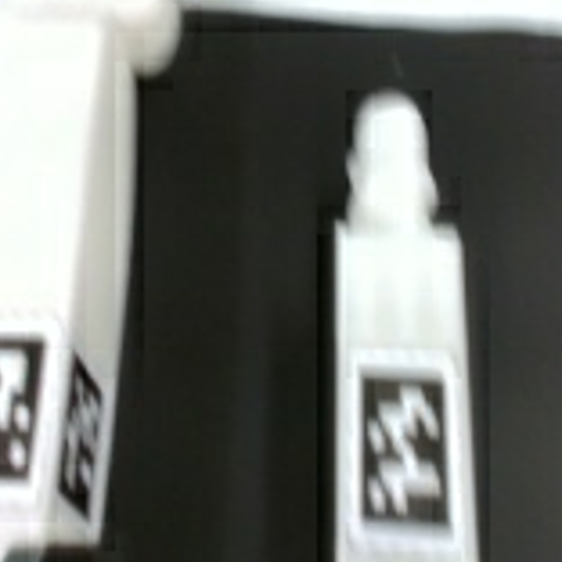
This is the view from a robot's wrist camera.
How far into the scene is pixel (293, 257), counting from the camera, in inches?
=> 6.8
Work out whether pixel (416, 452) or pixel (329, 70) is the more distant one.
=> pixel (329, 70)
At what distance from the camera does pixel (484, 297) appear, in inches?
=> 6.5
